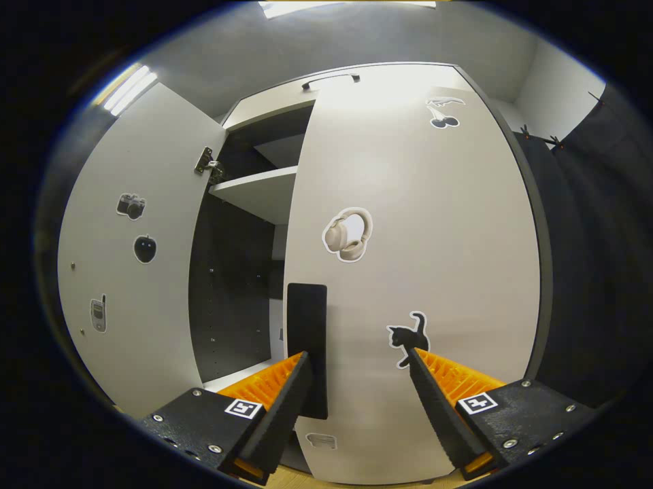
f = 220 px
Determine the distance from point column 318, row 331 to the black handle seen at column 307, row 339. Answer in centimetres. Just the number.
1.3
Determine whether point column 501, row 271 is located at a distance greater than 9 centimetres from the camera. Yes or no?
yes
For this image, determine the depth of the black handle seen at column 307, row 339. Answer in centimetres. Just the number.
15.3
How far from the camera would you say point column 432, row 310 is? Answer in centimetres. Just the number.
16.0
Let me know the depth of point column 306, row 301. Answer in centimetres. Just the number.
16.1
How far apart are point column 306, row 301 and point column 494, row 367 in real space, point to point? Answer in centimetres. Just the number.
18.8
